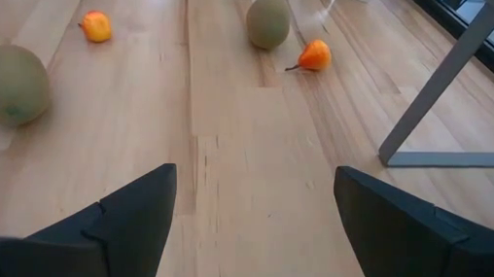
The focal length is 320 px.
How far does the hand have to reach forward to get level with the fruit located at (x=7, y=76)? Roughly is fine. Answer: About 13 cm.
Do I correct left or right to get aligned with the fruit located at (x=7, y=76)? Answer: Left.
